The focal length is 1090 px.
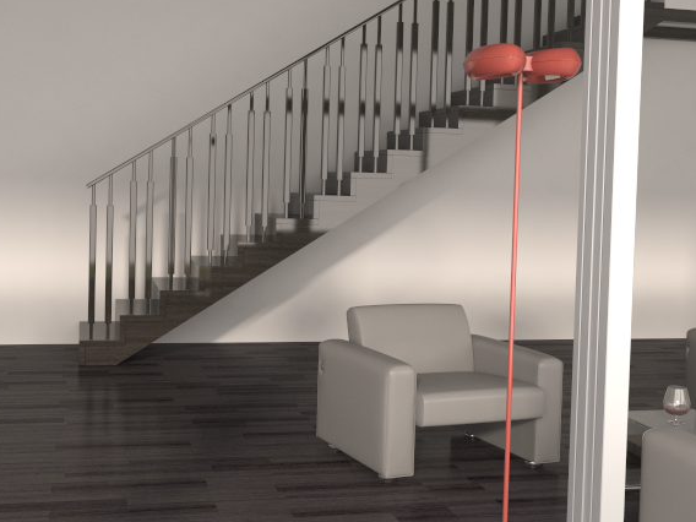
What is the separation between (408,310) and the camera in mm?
5641

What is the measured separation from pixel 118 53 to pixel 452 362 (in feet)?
14.1

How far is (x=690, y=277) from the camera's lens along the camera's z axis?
9.87 meters

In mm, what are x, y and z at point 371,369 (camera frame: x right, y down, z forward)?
(109, 495, 4986)

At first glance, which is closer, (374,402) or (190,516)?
(190,516)

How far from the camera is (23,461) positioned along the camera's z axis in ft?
16.8

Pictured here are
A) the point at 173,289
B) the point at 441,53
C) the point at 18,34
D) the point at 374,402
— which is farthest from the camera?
the point at 441,53

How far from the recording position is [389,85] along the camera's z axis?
9.05m

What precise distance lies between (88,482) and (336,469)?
1.13 m

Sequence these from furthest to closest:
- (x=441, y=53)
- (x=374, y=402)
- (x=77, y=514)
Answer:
(x=441, y=53)
(x=374, y=402)
(x=77, y=514)

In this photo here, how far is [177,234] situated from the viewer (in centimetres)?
873

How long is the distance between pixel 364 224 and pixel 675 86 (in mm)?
3133

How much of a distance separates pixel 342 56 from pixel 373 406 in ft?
12.1

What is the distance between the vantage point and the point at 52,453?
527cm

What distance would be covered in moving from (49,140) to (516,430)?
15.6 feet

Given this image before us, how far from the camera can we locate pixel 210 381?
7200mm

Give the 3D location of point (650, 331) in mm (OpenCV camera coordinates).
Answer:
(2728, 635, 9811)

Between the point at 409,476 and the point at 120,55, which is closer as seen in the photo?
the point at 409,476

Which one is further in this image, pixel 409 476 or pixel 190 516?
pixel 409 476

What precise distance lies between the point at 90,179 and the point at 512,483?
4811 millimetres

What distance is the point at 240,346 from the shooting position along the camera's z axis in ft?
28.6

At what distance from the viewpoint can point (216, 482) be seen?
4.86 m

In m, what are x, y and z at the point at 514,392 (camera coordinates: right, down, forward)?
(0.77, 0.61, 5.04)
